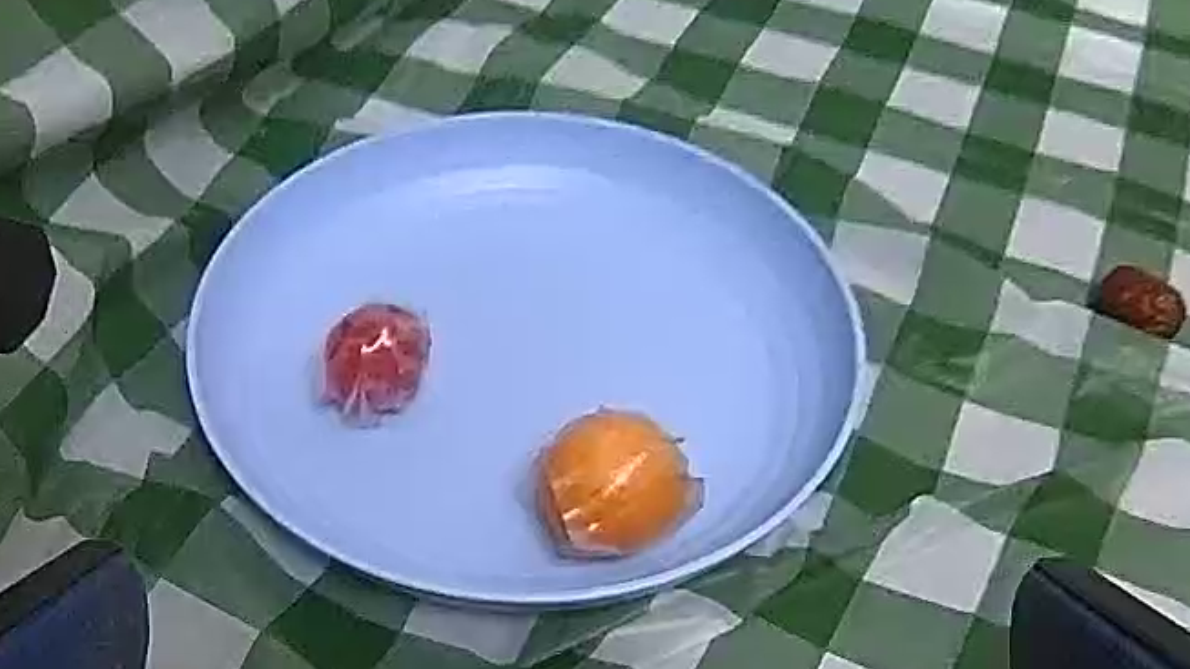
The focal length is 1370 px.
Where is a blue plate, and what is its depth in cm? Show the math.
Pixel: (576, 267)
Endpoints: (188, 360), (864, 360)
Size in pixels = 864 − 188 = 676 px
Actual size ≈ 19.8 cm
Depth = focal length × actual size / size in pixels = 1370 × 19.8 / 676 = 40.1 cm
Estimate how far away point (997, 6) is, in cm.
58.0
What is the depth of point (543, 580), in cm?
35.3
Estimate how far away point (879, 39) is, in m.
0.559
